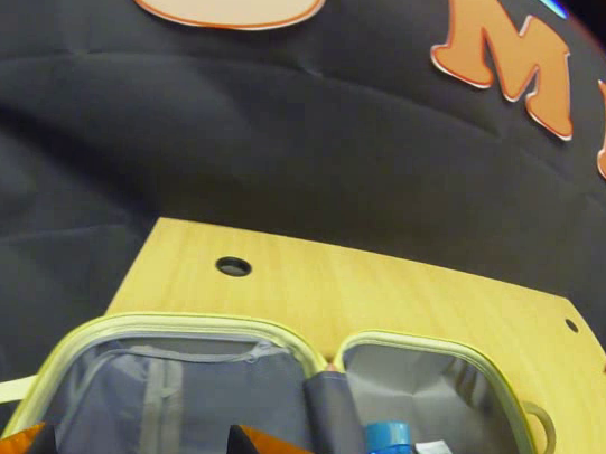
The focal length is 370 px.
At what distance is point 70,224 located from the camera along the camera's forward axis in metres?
0.571

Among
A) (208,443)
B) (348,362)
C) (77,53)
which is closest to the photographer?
(208,443)

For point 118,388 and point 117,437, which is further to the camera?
point 118,388

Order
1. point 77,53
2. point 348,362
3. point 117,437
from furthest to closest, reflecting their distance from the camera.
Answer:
point 77,53 > point 348,362 > point 117,437

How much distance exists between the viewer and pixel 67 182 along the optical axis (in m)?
0.542

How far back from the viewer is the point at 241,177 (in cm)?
60.9

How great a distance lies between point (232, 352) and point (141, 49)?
490 mm

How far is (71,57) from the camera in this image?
16.43 inches

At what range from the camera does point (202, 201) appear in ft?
2.074

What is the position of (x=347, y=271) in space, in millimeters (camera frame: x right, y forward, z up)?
(84, 649, -86)

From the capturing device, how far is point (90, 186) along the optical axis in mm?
566

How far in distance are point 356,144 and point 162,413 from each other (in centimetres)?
52.0

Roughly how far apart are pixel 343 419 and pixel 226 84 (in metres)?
0.504

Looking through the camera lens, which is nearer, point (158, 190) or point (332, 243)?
point (158, 190)

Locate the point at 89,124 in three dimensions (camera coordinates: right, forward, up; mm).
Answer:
(-325, 490, 205)

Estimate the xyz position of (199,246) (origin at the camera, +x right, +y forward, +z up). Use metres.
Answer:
(-0.177, 0.598, -0.038)

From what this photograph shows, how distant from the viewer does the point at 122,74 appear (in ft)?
1.506

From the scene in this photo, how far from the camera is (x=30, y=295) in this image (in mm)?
537

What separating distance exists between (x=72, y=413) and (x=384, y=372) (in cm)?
32.3

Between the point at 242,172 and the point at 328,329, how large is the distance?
12.54 inches

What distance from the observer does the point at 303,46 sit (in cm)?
48.4

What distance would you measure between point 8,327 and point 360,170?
0.767m
